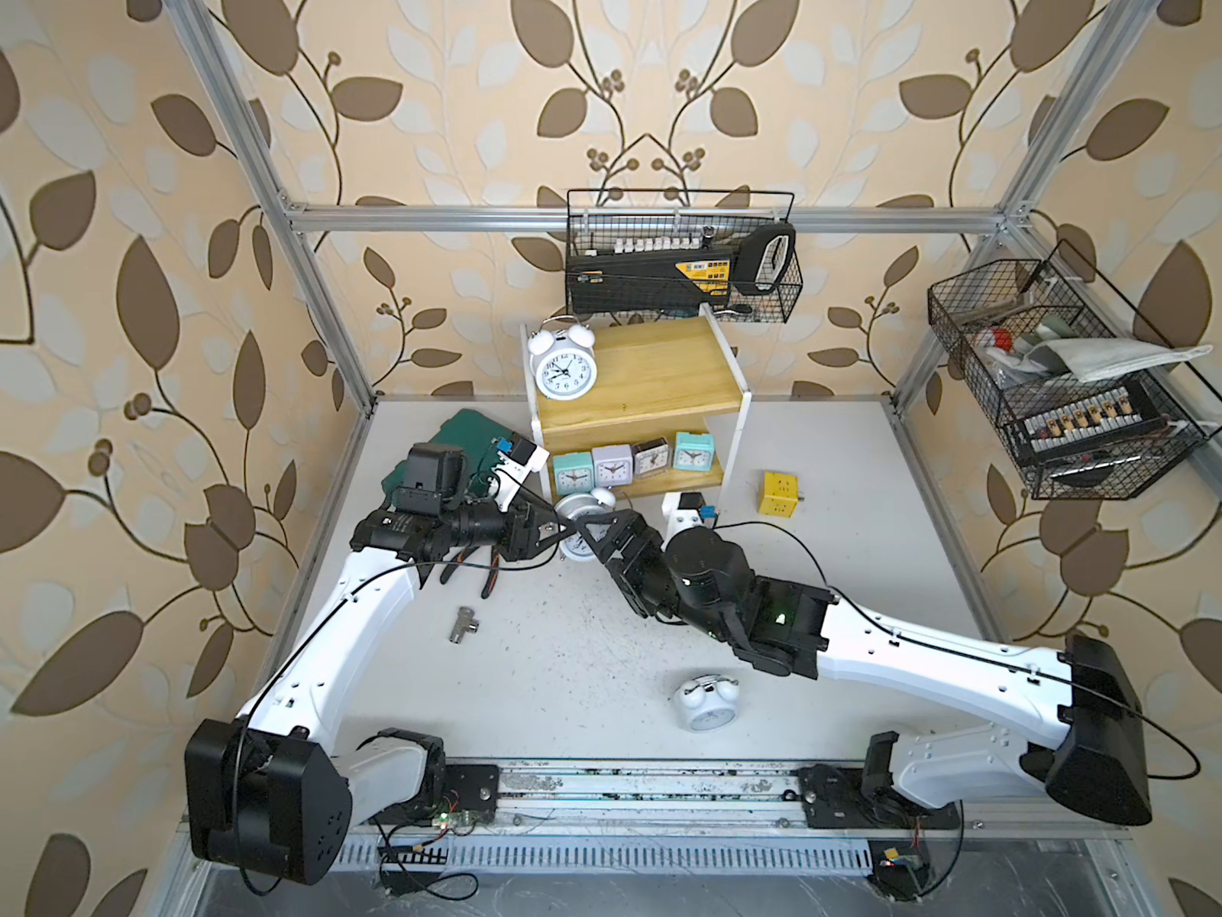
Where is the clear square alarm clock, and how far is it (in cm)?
(650, 458), 87.6 cm
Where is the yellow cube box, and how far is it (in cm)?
(780, 491), 101.0 cm
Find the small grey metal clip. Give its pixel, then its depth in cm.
(465, 621), 89.9 cm
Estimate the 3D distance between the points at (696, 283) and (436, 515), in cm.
51.9
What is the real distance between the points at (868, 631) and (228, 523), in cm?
83.4
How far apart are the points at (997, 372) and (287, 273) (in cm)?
111.9
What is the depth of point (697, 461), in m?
0.899
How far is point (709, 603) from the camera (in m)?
0.534
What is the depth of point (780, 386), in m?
1.237
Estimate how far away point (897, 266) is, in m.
1.014
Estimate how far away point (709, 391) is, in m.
0.776
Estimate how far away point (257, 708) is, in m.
0.408
